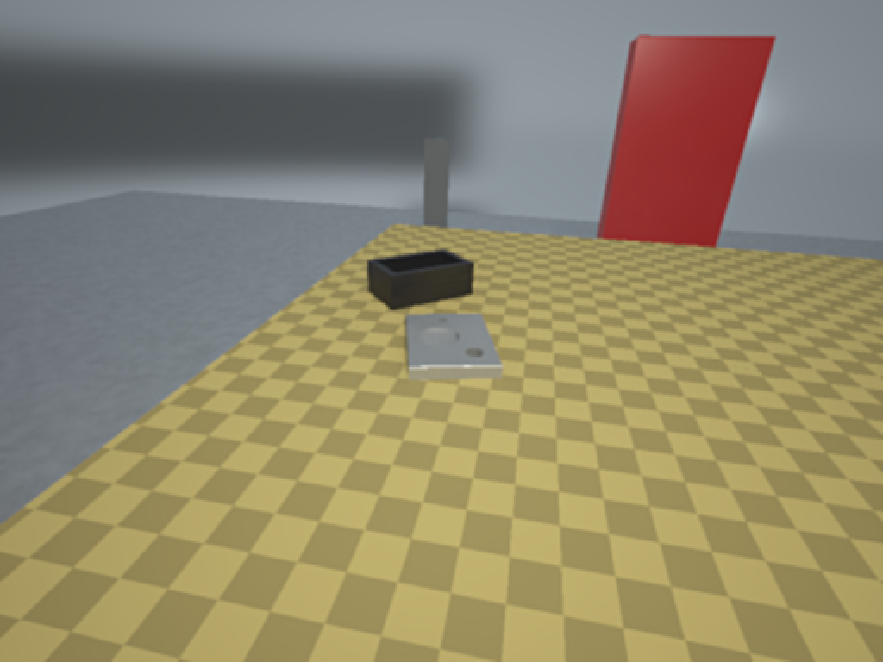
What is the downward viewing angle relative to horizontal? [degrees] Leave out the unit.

26

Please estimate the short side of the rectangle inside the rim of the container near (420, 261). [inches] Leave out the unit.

1.7

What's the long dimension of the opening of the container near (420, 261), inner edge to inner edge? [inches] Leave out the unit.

3.0

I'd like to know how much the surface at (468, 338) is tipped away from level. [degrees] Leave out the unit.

1

